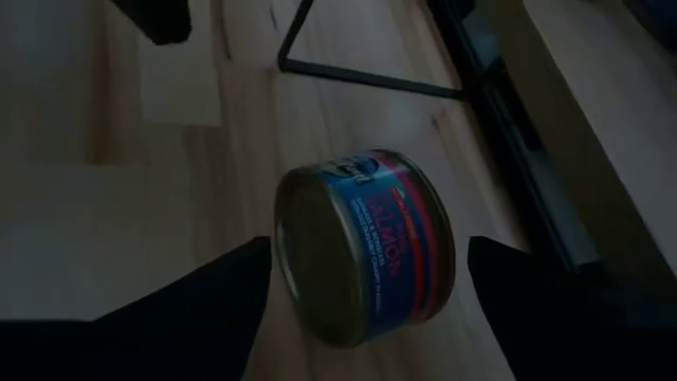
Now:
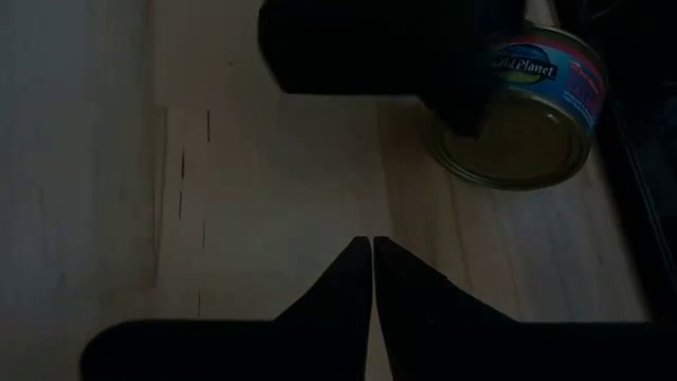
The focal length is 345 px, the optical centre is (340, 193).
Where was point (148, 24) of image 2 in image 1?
out of view
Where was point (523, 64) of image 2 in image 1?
moved
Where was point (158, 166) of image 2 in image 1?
out of view
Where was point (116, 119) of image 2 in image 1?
out of view
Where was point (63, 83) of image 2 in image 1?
out of view
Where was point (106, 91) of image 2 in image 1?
out of view
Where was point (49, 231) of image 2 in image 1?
out of view
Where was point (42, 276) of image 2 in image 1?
out of view
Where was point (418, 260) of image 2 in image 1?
on the gripper
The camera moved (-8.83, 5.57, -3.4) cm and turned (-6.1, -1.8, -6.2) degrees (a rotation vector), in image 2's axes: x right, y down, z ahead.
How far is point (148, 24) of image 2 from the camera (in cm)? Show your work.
Match in image 1: out of view, so can't triangulate
Estimated depth ≈ 14.5 cm
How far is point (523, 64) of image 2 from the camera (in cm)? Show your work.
Match in image 1: it moved, so can't triangulate
Estimated depth ≈ 15.5 cm
